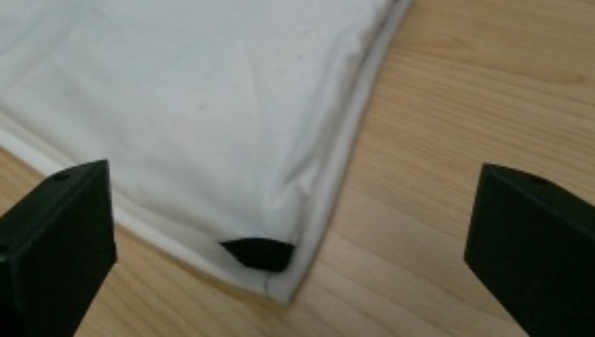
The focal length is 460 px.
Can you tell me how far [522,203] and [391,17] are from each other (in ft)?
0.503

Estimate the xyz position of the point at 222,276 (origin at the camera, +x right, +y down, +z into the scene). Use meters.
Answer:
(-0.025, 0.036, 0.152)

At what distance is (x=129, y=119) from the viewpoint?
0.189m

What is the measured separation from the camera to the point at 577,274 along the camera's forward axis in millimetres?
77

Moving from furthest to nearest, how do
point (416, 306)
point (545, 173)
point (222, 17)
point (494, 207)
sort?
point (222, 17) → point (545, 173) → point (416, 306) → point (494, 207)

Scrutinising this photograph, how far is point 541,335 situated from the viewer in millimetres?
85

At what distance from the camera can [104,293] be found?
14.9 centimetres

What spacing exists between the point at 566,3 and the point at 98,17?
8.98 inches

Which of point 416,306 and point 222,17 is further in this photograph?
point 222,17

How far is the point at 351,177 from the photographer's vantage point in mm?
173

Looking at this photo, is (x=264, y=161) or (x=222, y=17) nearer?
(x=264, y=161)

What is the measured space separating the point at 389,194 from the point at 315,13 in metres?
0.088

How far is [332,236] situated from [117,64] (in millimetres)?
130

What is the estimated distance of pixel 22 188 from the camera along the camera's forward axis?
0.175 meters

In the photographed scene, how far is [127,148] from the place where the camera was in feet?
0.592

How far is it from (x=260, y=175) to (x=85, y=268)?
9.4cm

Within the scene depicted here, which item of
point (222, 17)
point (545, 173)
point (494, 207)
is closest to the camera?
point (494, 207)

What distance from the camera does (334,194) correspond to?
169mm

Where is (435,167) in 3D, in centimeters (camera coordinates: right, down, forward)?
(5.0, -0.1, 17.5)

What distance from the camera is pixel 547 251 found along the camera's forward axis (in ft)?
0.272

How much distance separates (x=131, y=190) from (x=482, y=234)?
0.398 feet

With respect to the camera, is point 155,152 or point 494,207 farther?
point 155,152

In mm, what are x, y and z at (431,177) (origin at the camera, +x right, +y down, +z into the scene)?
(48, 3, 172)
